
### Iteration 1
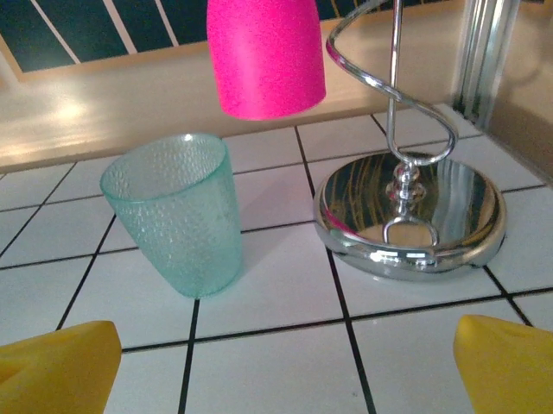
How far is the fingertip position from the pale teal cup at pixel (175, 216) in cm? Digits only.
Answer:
11.3
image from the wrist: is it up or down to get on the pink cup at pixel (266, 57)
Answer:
up
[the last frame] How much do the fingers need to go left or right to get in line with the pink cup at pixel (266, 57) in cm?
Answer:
left 1.0

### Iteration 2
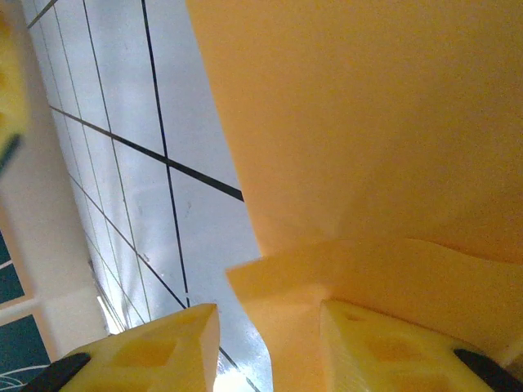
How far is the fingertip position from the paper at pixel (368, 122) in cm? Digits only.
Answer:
6.0

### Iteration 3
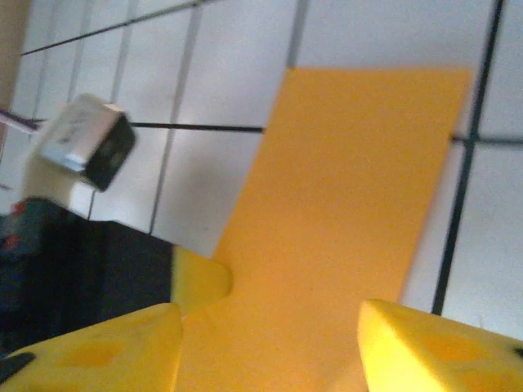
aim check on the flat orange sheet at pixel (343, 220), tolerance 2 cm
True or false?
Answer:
False

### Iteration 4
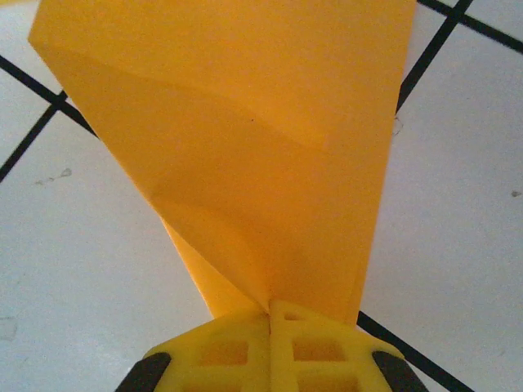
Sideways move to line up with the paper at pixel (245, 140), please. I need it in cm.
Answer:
left 0.7
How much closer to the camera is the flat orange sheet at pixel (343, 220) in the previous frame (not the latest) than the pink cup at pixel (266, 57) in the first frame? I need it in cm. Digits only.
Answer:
5.8

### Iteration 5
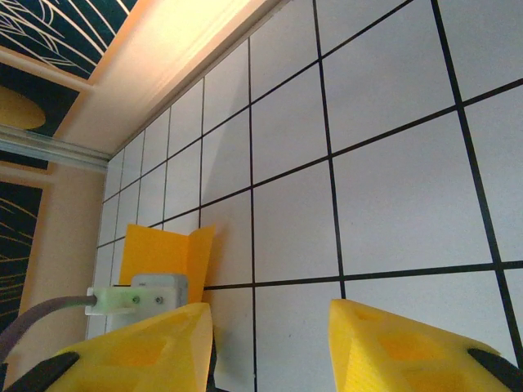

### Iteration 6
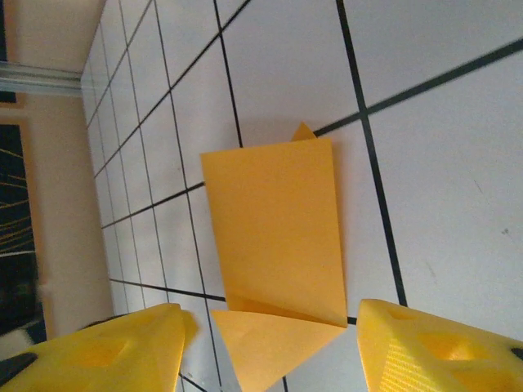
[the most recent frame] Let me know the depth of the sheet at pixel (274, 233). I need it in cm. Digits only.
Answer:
19.5
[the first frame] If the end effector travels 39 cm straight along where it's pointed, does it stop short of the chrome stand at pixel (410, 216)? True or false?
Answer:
False
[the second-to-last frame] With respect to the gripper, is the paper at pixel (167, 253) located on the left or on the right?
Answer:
left
